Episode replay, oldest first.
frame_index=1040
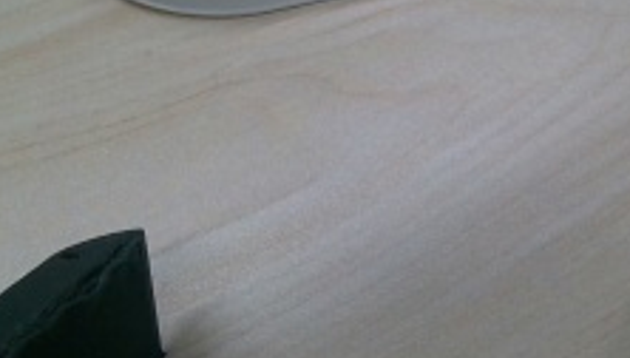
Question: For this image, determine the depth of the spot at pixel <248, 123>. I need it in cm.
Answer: 12.3 cm

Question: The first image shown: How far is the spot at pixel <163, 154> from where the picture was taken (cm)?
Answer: 12.2 cm

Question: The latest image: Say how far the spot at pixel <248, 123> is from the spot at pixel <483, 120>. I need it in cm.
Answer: 4.6 cm

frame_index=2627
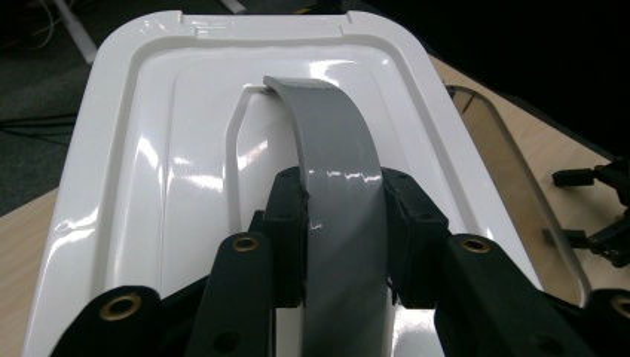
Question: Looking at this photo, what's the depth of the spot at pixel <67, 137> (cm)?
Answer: 121.4 cm

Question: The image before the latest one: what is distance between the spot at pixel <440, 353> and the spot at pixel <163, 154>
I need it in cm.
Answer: 6.4 cm

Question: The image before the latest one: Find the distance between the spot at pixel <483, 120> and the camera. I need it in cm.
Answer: 11.8 cm

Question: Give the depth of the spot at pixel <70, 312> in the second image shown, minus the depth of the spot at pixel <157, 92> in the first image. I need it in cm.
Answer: -4.0 cm

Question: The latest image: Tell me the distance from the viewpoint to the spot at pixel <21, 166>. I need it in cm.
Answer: 113.3 cm

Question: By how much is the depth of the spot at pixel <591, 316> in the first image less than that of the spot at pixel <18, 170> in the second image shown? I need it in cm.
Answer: 102.6 cm

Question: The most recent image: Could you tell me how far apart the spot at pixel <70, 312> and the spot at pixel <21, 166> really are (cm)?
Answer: 142.7 cm

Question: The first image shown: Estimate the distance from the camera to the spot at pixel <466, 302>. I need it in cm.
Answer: 10.0 cm

